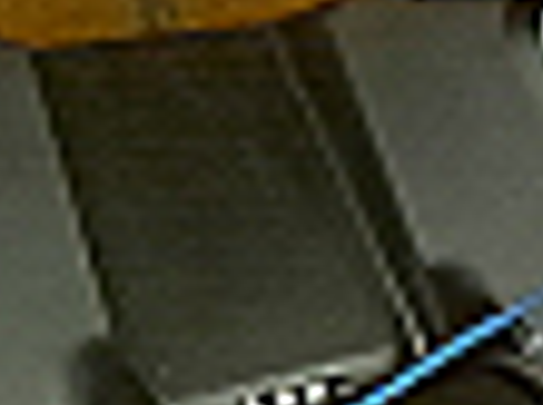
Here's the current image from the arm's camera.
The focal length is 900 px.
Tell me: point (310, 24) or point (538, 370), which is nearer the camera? point (538, 370)
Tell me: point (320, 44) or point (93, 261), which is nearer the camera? point (93, 261)
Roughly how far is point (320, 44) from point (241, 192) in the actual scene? 0.110 metres
